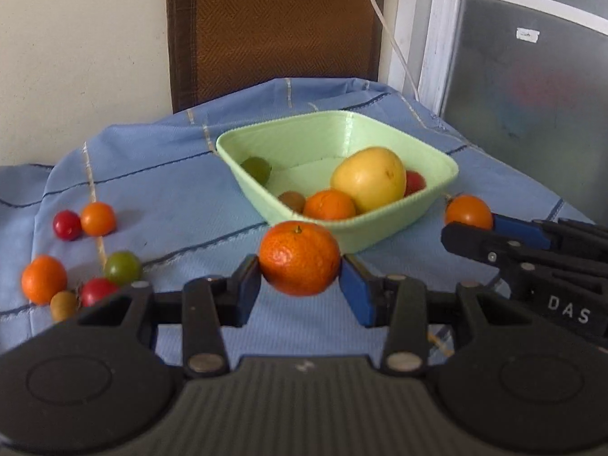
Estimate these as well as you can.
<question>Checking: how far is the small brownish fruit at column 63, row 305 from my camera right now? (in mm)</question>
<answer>159 millimetres.</answer>
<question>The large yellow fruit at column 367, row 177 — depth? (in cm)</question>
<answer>24.5 centimetres.</answer>
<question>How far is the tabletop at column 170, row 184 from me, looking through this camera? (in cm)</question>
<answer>32.1 centimetres.</answer>
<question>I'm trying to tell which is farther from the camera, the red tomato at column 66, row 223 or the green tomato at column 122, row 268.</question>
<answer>The red tomato.</answer>
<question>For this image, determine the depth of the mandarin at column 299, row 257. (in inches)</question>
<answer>5.3 inches.</answer>
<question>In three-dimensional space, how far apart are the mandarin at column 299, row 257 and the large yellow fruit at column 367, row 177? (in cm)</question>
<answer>12.6 centimetres.</answer>
